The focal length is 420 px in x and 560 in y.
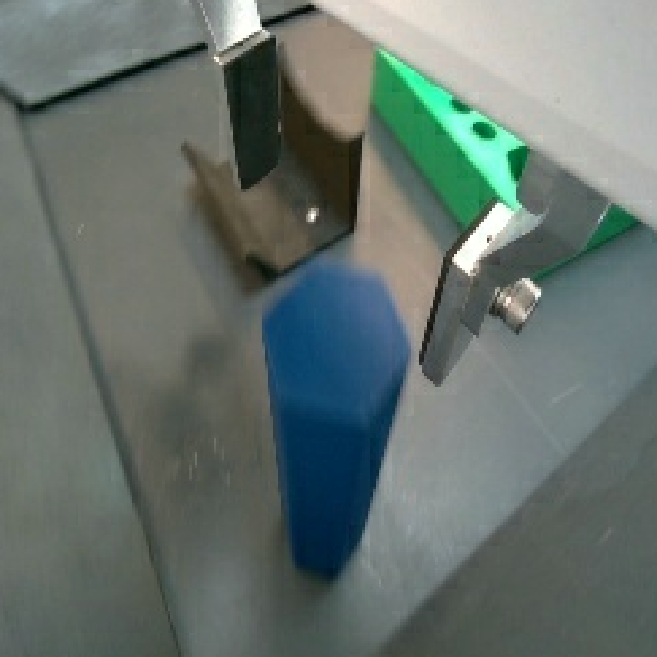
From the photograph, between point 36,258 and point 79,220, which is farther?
point 79,220

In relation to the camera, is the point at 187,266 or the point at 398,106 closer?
the point at 187,266

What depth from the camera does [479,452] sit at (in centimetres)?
28.4

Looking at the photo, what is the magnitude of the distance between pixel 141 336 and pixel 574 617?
11.70 inches

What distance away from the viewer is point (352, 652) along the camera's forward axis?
0.750 ft

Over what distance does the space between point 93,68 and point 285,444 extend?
46.8cm

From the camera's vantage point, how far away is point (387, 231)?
376 millimetres

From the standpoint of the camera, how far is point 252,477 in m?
0.271

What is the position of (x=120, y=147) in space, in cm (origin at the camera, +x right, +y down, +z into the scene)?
(-21.0, -13.7, 41.8)

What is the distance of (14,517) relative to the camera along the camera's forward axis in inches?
7.91

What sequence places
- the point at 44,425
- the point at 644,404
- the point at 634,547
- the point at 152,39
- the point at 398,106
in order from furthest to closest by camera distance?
the point at 152,39 → the point at 398,106 → the point at 644,404 → the point at 44,425 → the point at 634,547

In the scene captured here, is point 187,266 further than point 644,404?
Yes

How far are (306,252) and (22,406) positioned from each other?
0.694 ft

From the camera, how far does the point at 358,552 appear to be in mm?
252

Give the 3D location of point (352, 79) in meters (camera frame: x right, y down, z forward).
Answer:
(0.028, -0.215, 0.485)

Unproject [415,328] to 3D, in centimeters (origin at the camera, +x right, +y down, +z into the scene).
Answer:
(6.7, 0.0, 32.9)

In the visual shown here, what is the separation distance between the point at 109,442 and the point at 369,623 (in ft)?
0.584

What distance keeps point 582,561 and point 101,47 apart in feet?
1.828

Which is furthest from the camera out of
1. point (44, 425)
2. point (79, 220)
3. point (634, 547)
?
point (79, 220)

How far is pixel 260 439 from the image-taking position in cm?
28.3

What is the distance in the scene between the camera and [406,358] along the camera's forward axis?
13.6cm

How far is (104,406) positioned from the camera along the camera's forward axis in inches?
10.91

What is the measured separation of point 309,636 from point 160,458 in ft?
0.413
